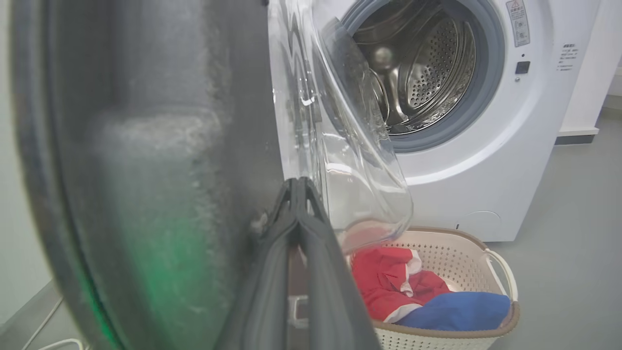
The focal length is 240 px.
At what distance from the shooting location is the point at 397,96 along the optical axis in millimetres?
526

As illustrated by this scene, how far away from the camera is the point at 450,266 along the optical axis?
22.10 inches

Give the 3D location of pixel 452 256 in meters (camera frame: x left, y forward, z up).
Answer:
(-0.342, 0.555, -0.210)

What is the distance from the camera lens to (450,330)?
38.5 cm

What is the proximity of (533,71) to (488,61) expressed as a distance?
9.0 centimetres

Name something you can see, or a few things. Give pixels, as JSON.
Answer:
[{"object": "glass bowl", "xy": [350, 161]}]

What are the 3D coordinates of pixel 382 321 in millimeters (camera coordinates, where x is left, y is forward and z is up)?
(-129, 409, -267)

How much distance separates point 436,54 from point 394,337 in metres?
0.536

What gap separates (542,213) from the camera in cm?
72.9

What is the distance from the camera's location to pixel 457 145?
1.743ft

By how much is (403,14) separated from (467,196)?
1.442 feet

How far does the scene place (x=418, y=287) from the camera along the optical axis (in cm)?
54.0

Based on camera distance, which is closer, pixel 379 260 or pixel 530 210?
pixel 379 260

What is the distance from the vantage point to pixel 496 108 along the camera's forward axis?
0.480 m

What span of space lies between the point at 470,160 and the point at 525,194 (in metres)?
0.171

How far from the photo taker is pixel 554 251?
0.611 metres

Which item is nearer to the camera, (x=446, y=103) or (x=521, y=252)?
(x=446, y=103)

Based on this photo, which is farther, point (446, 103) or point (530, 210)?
point (530, 210)
